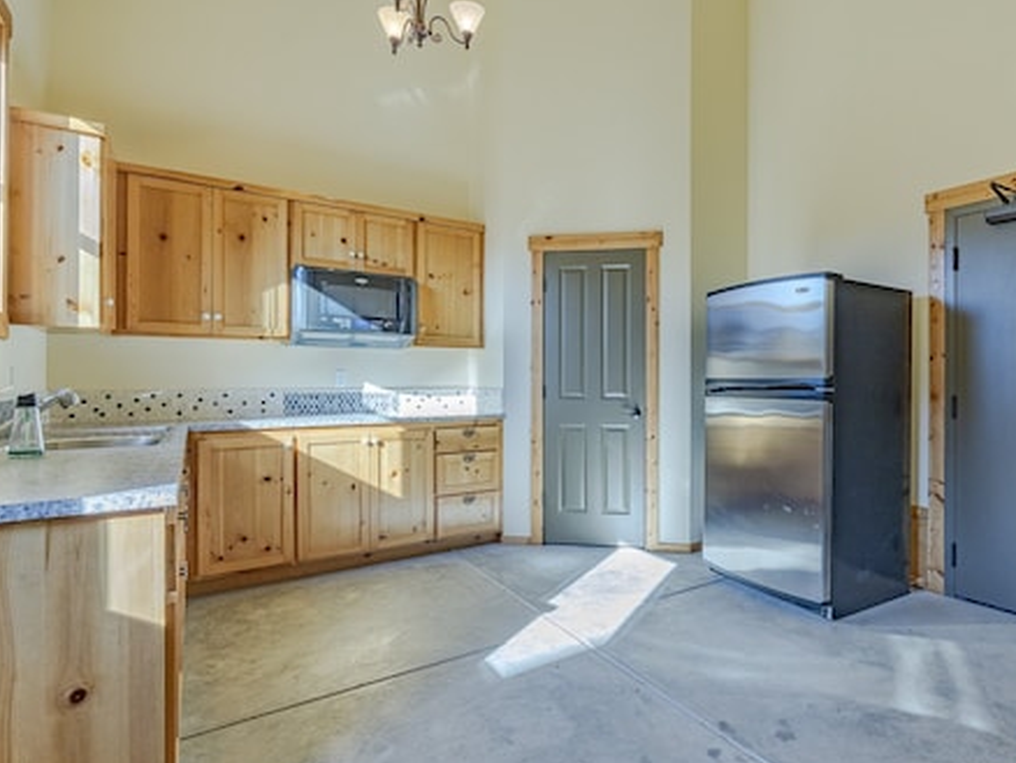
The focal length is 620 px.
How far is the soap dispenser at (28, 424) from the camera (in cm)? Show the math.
Opposite edges: (26, 393), (26, 456)
Physical size ≈ 20.3 cm
Size in the image = 456 - 393 = 63 px
Distance from the camera = focal length · physical size / size in the image = 620 · 20.3 / 63 = 199.8 cm
